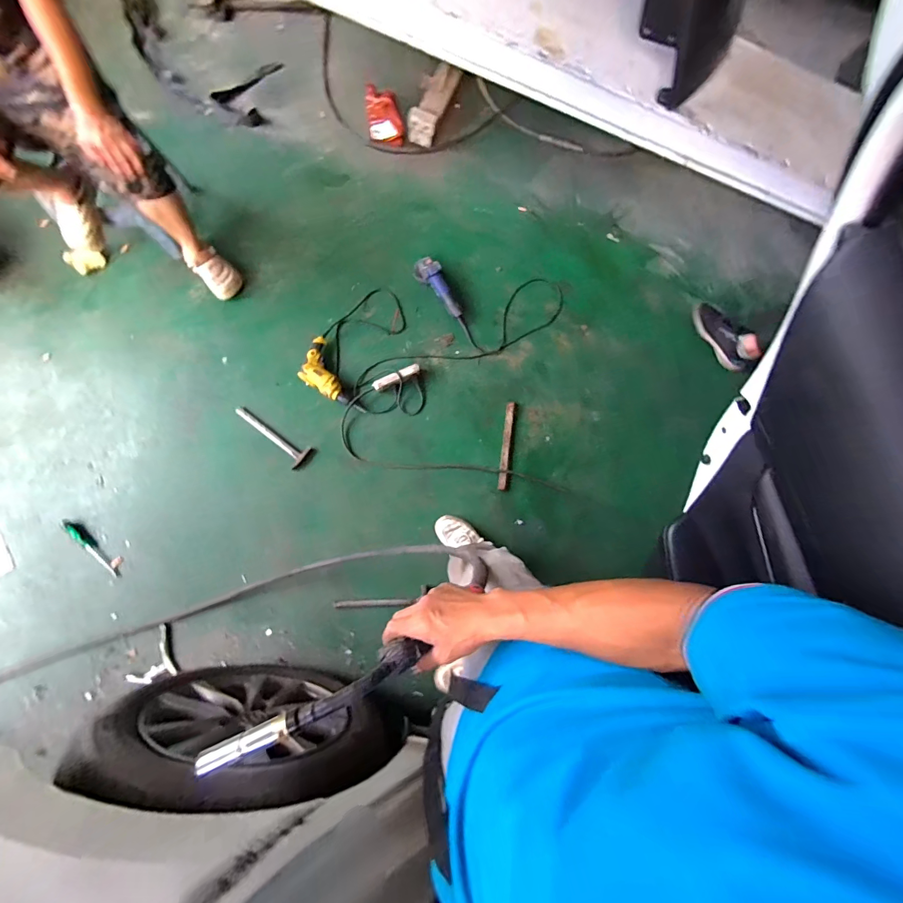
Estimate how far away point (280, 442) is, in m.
1.346
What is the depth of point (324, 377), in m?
1.366
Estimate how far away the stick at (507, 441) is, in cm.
137.4
